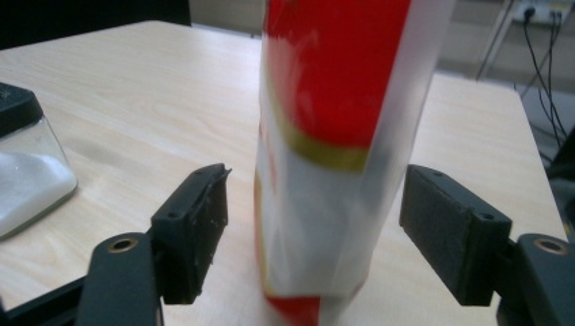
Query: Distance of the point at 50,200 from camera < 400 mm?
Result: yes
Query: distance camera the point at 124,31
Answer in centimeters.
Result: About 62.2 cm from the camera.
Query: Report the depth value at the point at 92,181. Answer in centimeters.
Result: Its depth is about 25.1 cm.
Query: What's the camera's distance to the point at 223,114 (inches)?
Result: It's roughly 14.0 in from the lens.
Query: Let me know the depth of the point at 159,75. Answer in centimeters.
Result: It's about 44.4 cm away.
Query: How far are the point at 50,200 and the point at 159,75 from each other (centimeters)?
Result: Best guess: 27.8 cm.
